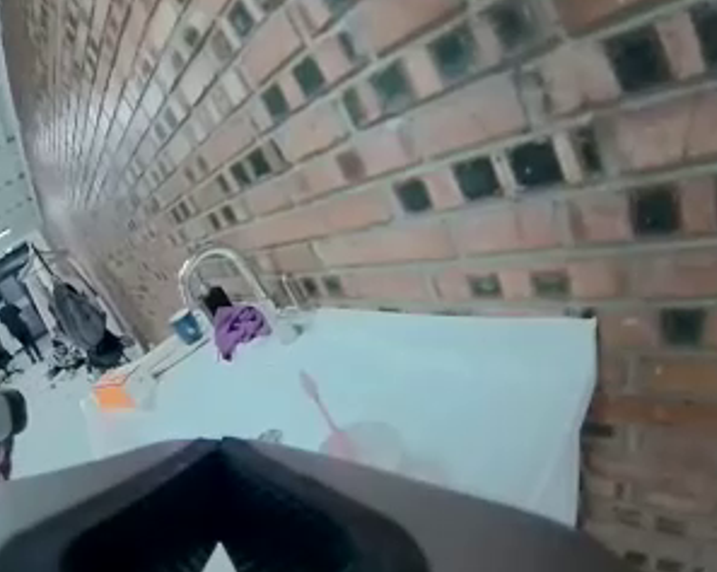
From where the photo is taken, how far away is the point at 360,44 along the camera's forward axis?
14.07 inches

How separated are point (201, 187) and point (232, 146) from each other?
0.632 feet

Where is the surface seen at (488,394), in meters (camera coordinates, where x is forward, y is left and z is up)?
(0.408, -0.144, -0.115)

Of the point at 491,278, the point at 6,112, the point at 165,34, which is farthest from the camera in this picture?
the point at 6,112

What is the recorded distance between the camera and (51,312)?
2.104m

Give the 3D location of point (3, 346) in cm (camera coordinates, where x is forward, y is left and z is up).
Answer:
(359.8, 503.0, -100.6)

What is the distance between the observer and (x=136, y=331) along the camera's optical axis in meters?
2.652

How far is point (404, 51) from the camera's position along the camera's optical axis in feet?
1.117

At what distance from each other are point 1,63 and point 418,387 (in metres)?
2.792

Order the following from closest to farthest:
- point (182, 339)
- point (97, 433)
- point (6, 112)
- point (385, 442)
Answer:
1. point (385, 442)
2. point (97, 433)
3. point (182, 339)
4. point (6, 112)

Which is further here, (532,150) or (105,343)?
(105,343)

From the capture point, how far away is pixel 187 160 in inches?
27.26

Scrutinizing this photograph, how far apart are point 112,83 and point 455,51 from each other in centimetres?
82.6

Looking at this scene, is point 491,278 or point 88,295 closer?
point 491,278

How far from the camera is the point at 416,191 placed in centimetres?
43.8

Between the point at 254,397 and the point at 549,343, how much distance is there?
45.7 cm

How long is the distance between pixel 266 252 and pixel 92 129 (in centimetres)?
83.0

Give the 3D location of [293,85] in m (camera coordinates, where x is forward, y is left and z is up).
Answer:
(0.434, 0.070, 0.259)

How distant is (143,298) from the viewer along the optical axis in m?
1.827

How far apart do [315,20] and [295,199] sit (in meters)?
0.269

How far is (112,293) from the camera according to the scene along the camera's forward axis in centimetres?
260.3

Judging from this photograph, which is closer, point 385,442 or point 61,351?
point 385,442

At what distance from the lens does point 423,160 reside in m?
0.409
